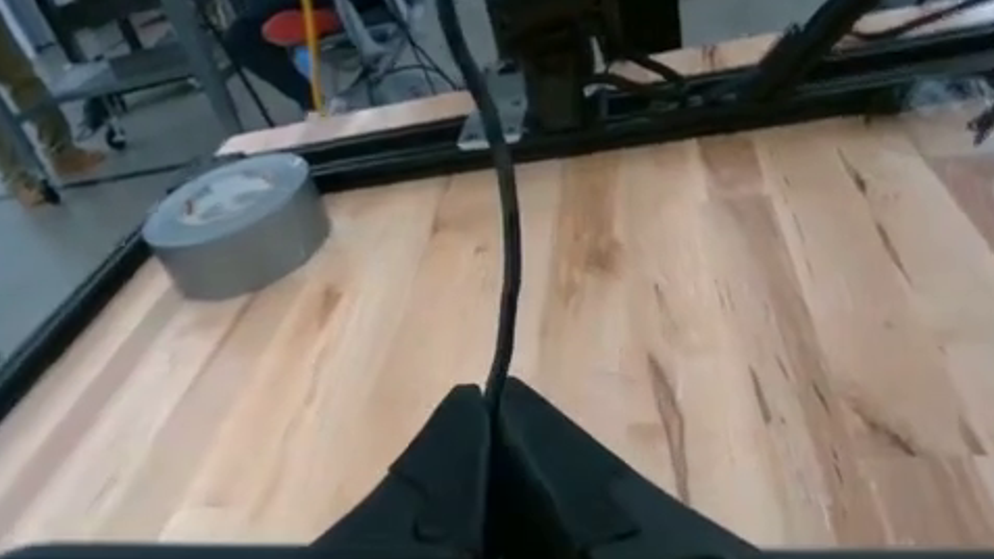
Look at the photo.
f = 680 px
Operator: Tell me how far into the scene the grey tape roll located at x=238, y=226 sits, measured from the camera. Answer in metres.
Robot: 0.478 metres
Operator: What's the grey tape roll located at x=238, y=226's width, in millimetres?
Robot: 122 millimetres
